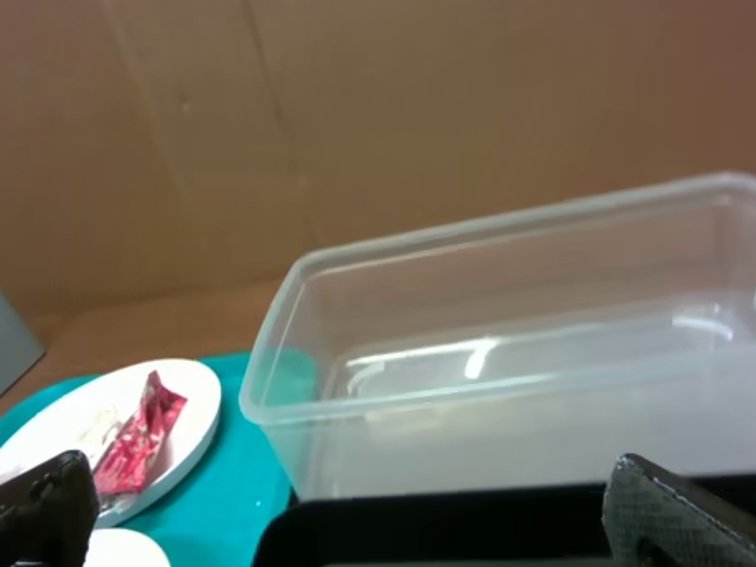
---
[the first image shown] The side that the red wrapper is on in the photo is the left.
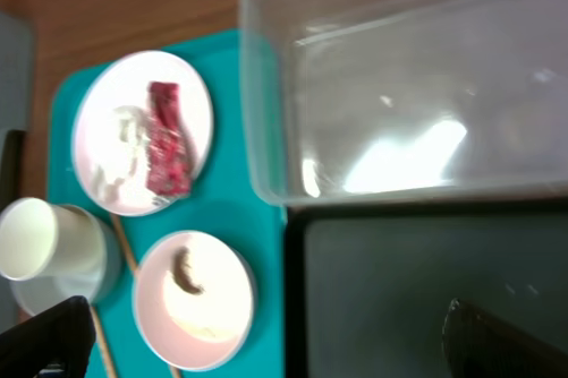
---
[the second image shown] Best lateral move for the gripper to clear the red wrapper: right.
